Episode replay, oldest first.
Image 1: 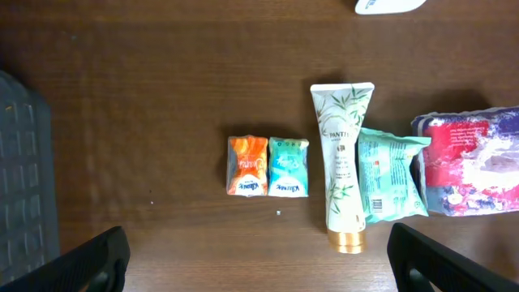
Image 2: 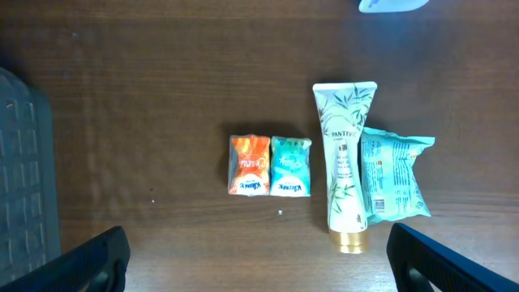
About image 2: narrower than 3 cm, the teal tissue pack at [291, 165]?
nope

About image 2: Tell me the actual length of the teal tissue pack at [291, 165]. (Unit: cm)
7.3 cm.

